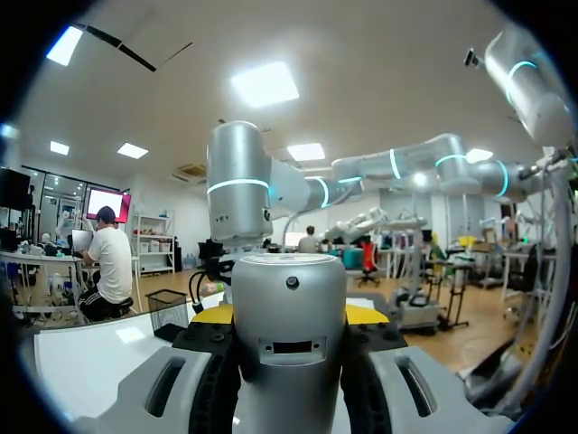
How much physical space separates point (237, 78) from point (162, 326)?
2.105 m

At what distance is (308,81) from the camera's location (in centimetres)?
165.9

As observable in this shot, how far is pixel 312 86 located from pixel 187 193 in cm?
478.8

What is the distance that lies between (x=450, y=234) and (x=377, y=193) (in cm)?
226.6

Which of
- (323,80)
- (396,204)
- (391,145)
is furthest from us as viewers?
(396,204)

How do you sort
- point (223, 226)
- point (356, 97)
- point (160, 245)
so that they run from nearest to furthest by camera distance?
point (223, 226) → point (356, 97) → point (160, 245)

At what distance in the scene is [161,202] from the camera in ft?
13.999

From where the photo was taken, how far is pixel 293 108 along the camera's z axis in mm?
2165

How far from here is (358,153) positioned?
10.963 ft

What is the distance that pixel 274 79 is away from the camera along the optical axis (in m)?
1.542

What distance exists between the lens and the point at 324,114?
2.262 meters

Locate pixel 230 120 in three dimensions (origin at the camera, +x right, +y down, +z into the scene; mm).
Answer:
(-888, -1453, 2318)

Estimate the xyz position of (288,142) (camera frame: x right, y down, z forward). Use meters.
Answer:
(-0.088, -1.392, 3.073)

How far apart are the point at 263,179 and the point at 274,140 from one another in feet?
9.982

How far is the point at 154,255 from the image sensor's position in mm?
3963

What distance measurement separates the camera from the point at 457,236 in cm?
331.4

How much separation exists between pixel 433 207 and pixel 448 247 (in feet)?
3.404

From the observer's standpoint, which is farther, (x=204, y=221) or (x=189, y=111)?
(x=204, y=221)

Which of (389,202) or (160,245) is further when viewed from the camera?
(389,202)

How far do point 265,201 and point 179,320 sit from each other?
1.072 feet

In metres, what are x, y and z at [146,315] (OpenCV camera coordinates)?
(-0.414, 0.257, 0.374)

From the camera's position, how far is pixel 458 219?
330.1cm

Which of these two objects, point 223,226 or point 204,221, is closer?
point 223,226
